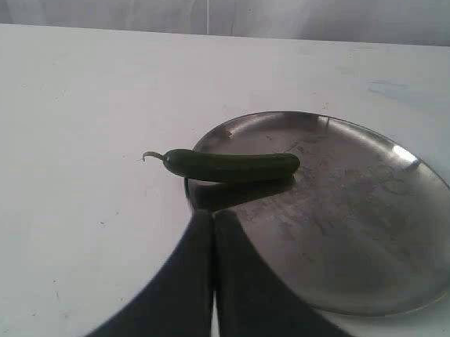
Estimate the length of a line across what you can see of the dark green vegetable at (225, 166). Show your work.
Actual size ≈ 13.4 cm
Edge pixels: (163, 164), (296, 169)
Apparent size = √((296 - 163)² + (169 - 164)²) = 133 px
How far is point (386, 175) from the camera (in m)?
0.403
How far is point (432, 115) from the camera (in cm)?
53.3
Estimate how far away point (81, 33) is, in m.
0.685
